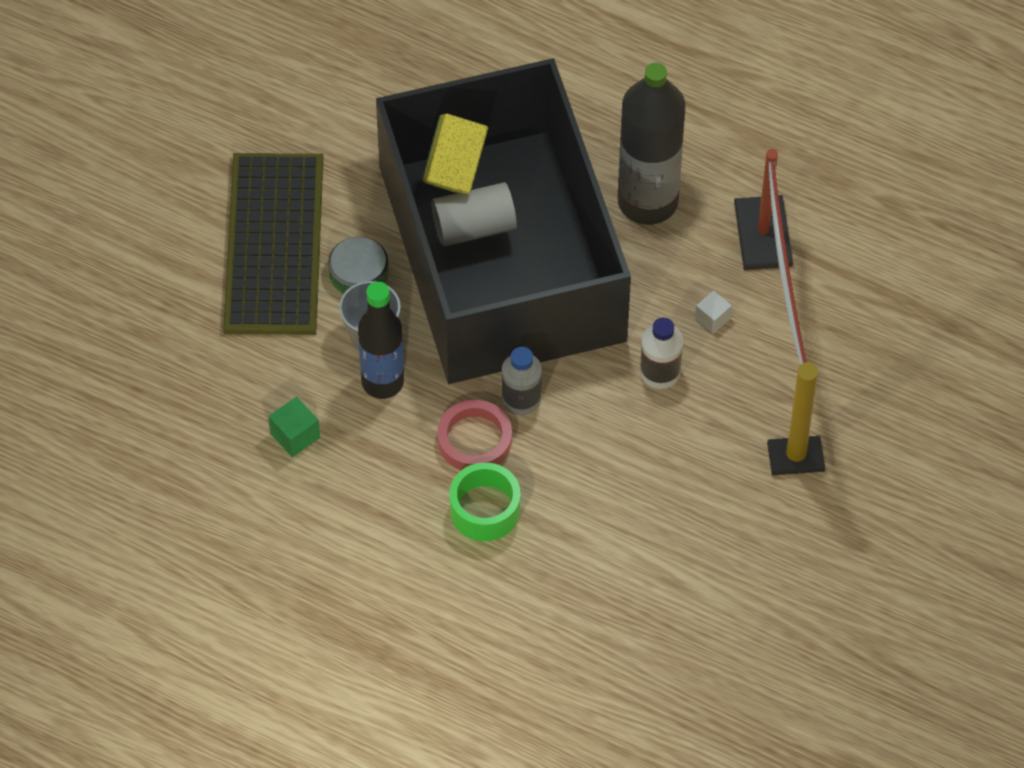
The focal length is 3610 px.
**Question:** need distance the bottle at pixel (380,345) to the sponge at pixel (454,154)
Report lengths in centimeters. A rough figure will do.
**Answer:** Around 32 cm

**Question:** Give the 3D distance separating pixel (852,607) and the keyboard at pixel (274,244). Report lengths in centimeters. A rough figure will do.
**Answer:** Around 98 cm

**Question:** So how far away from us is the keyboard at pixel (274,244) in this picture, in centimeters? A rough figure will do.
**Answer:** Around 512 cm

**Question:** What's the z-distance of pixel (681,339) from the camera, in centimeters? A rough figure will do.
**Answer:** Around 496 cm

